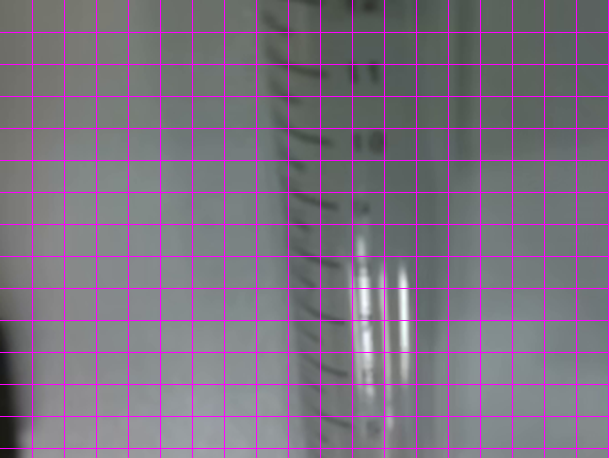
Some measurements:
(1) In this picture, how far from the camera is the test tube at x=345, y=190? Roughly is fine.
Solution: Approximately 103 millimeters.
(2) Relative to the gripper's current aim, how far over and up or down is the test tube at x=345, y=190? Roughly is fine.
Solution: 4 millimeters to the left and 29 millimeters up.
